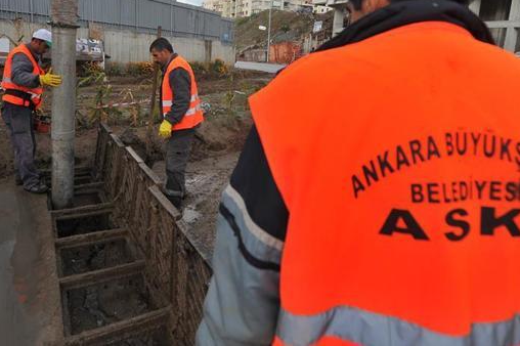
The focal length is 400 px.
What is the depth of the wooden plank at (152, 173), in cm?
357.0
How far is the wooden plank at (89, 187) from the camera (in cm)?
521.7
